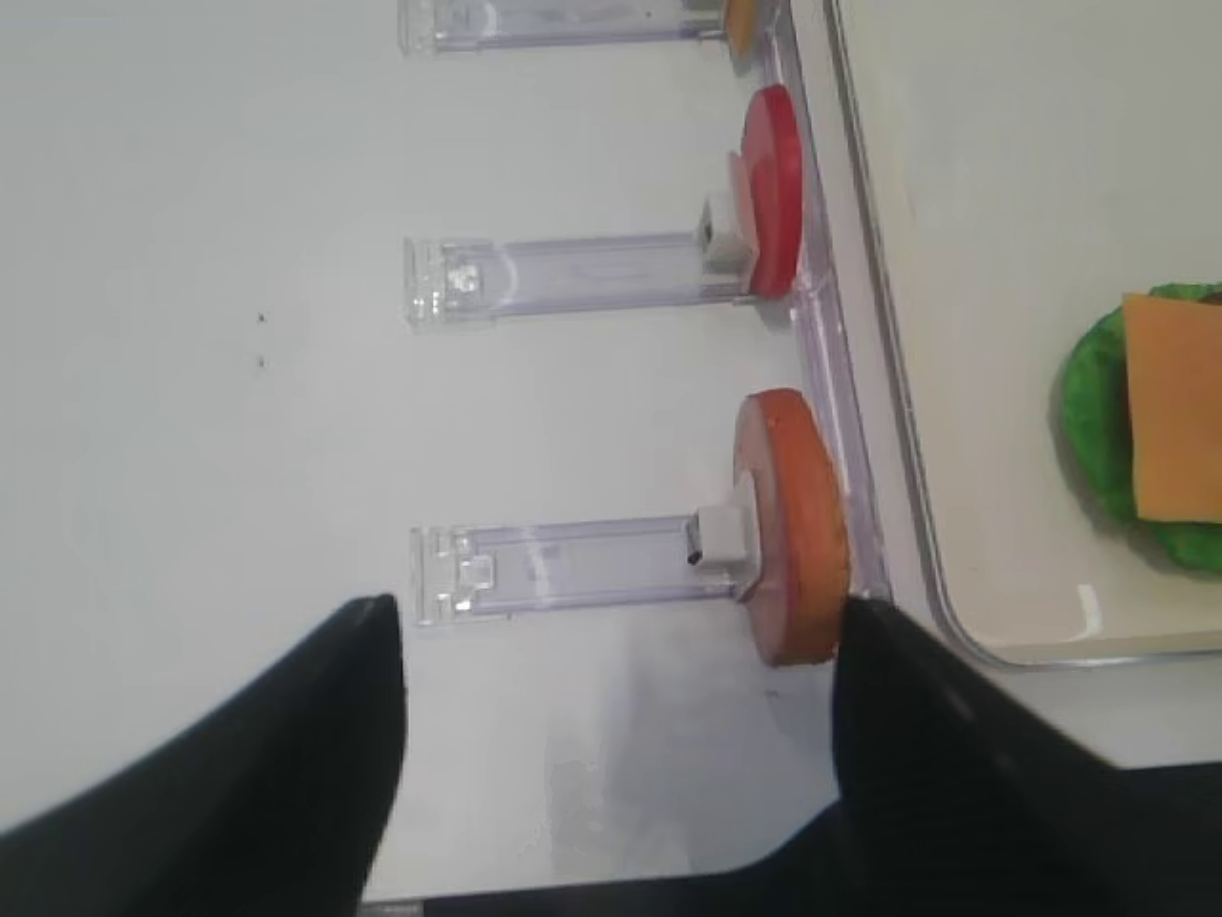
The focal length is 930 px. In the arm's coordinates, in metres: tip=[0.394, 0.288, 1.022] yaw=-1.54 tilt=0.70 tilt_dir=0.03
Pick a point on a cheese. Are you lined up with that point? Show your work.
Cheese: at (1173, 335)
Where the gripper would land if it went straight down: (615, 700)
Gap right in the picture ~ 0.210 m
Gap up in the picture ~ 0.128 m
Picture right, in the arm's axes = (cos(yaw), sin(yaw)) = (cos(-1.54), sin(-1.54)) = (0.031, -1.000)
Picture up, in the arm's axes = (-sin(yaw), cos(yaw)) = (1.000, 0.031)
Move = gap right * picture right + gap up * picture up = 0.210 * (0.031, -1.000) + 0.128 * (1.000, 0.031) = (0.135, -0.206) m
Goal = tip + move = (0.394, 0.288) + (0.135, -0.206) = (0.529, 0.082) m
Length of the move = sqrt(0.135**2 + (-0.206)**2) = 0.246 m
Lined up (within 0.02 m)? 0.246 >= 0.02, so no
